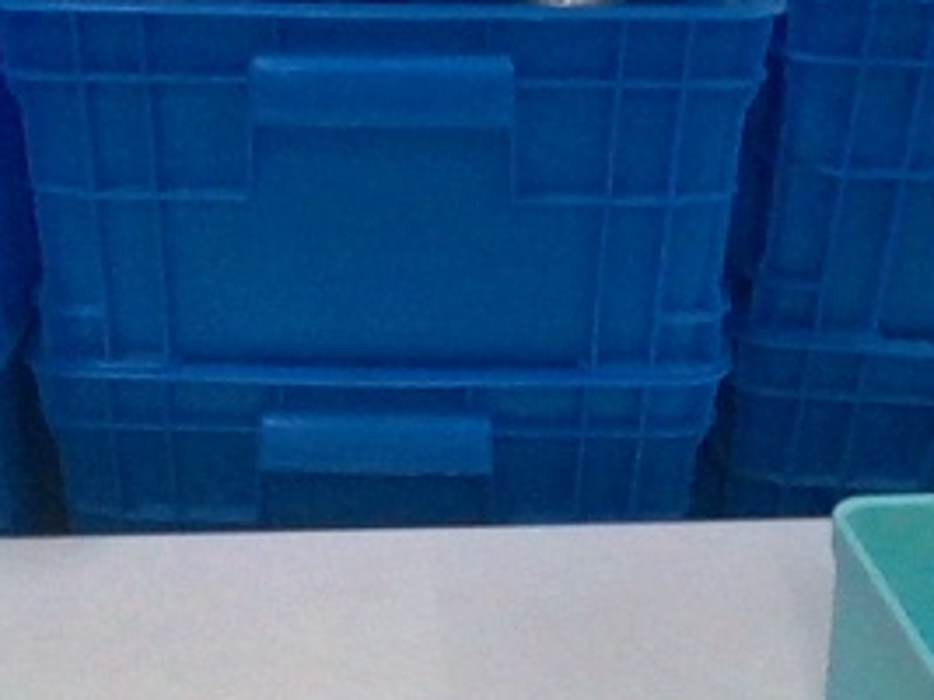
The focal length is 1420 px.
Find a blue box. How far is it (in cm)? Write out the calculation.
Pixel: (432, 176)
Edges: (26, 115), (739, 115)
Size in the image = 739 − 26 = 713 px
Actual size ≈ 28.8 cm
Distance = focal length × actual size ÷ size in the image = 1420 × 28.8 ÷ 713 = 57.4 cm
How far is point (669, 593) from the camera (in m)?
0.566
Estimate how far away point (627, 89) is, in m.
0.562
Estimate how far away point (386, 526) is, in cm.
66.2
